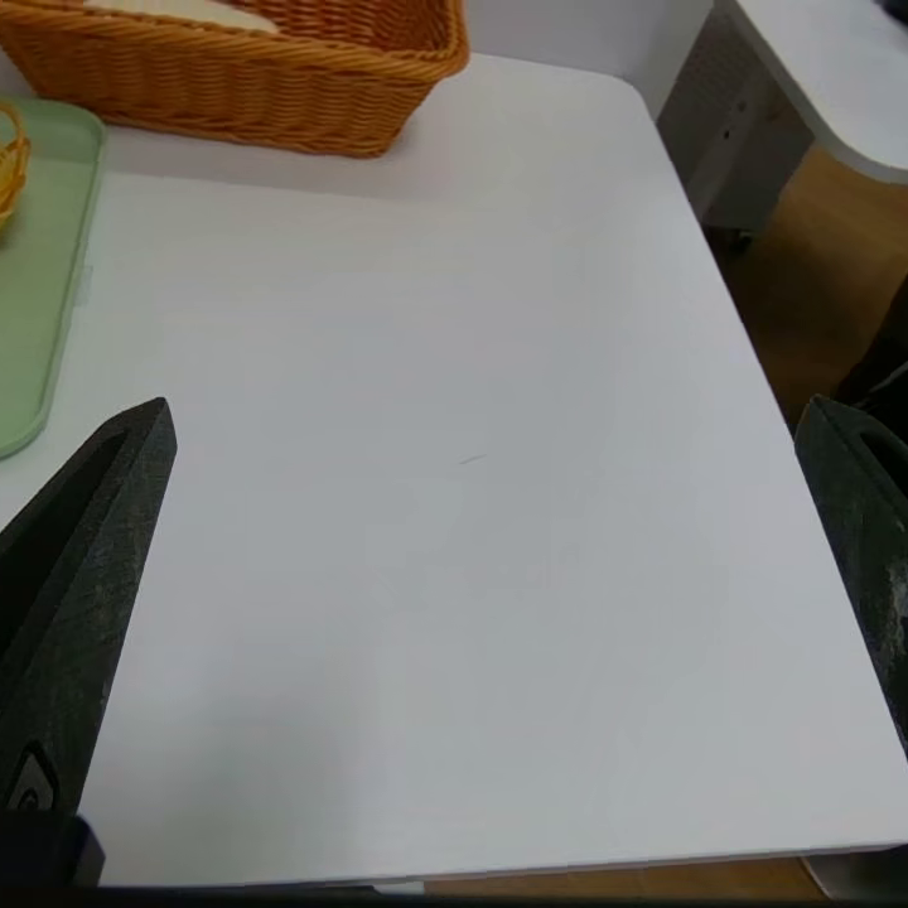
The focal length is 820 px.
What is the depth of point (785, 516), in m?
0.437
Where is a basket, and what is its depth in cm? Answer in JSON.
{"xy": [313, 90], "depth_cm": 48.1}
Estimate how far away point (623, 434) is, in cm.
44.7
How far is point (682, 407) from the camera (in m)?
0.469
